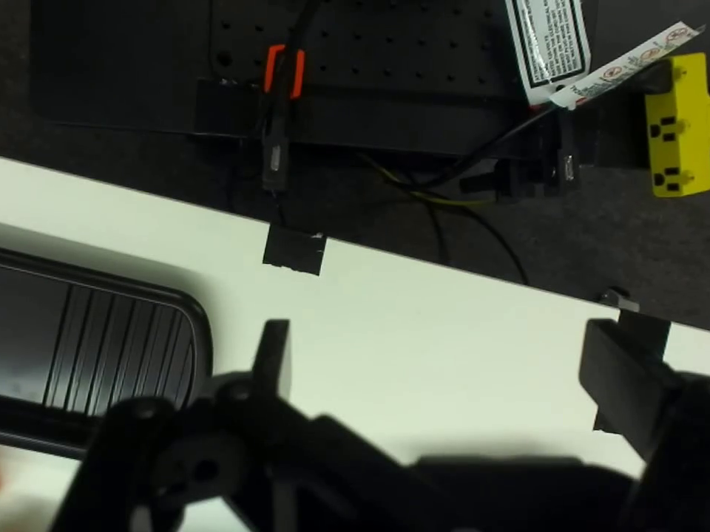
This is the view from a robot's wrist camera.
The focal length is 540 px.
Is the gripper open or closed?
Open.
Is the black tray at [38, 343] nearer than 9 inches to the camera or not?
No
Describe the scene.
A black gripper hovers over a white tabletop with a ridged black tray at the left and patches of black tape along the table's edge. Beyond the edge are dark equipment with small holes, some cables, a white label and a yellow block of power outlets. The floor below is dark.
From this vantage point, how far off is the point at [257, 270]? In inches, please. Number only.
18.4
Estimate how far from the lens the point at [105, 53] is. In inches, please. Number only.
16.9
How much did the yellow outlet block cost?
Can't tell from the photo.
